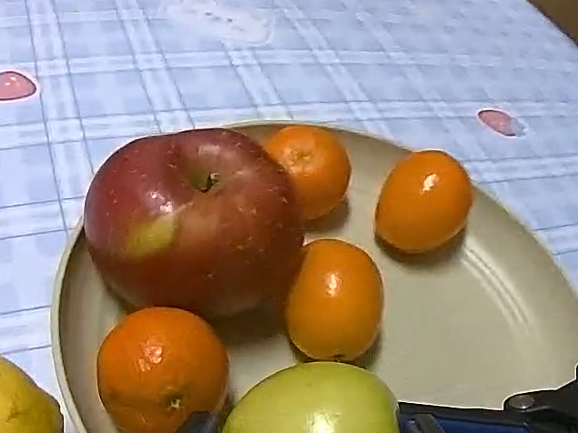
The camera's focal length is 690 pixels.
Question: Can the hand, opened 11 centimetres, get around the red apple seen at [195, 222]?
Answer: Yep

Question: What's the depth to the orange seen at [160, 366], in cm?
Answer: ~17.8 centimetres

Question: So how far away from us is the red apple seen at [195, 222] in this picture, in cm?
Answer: ~18.6 centimetres

